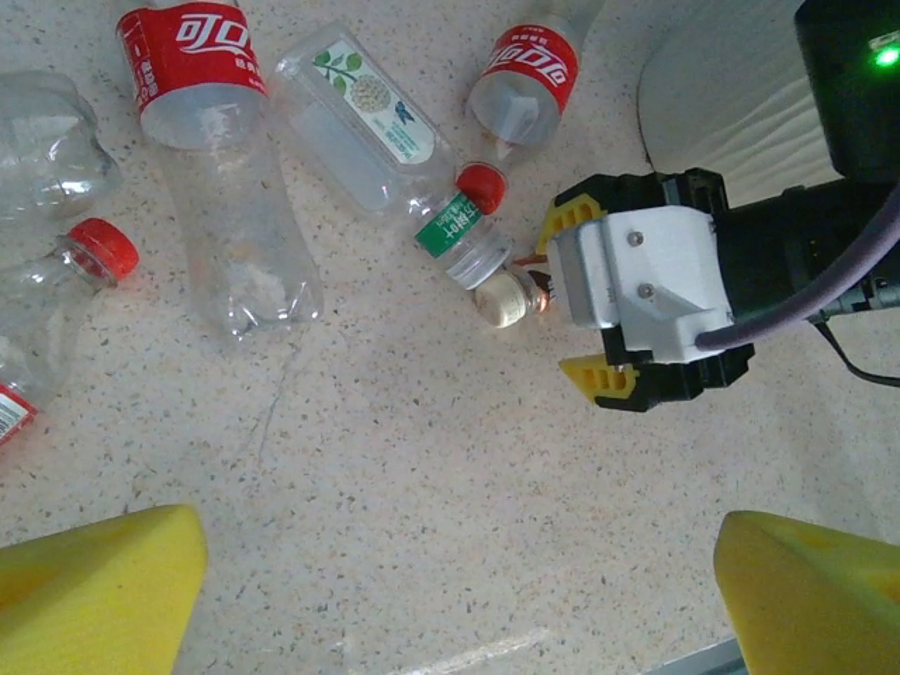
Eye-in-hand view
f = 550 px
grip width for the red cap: 31 millimeters
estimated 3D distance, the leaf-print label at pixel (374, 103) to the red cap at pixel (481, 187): 80 millimeters
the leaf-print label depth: 292 millimeters
